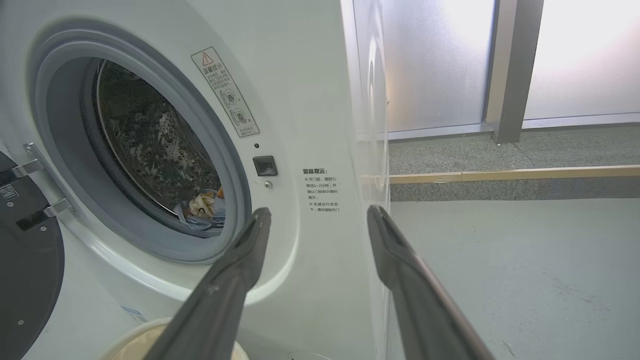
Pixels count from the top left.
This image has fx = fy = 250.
1. Is the spot at pixel (x=411, y=74) more than 2000 millimetres from where the picture was taken?
no
2. What's the range from the camera to the spot at pixel (x=522, y=187)?
812 millimetres
3. Tell me how far it is between the spot at pixel (x=522, y=187) and the spot at pixel (x=332, y=74).
935 millimetres
